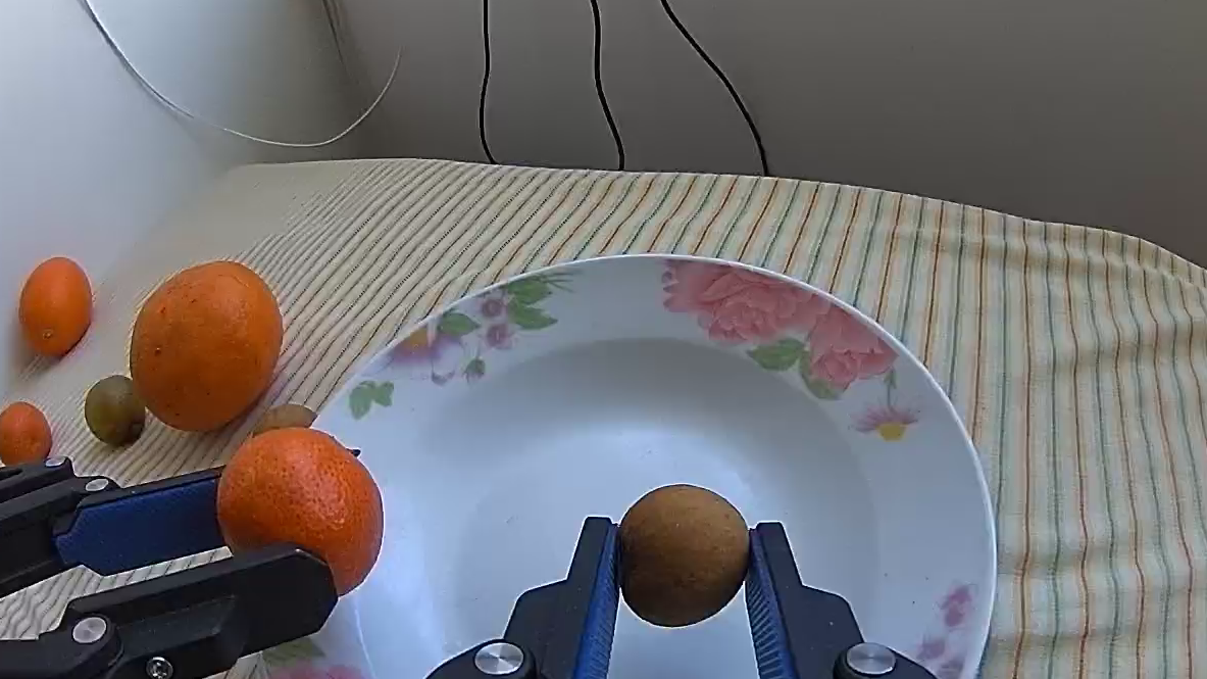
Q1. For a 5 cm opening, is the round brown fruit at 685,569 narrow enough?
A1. Yes

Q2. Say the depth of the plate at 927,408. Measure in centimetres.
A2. 14.3

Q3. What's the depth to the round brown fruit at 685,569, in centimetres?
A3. 10.5

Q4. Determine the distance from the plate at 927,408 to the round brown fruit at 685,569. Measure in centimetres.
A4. 7.5

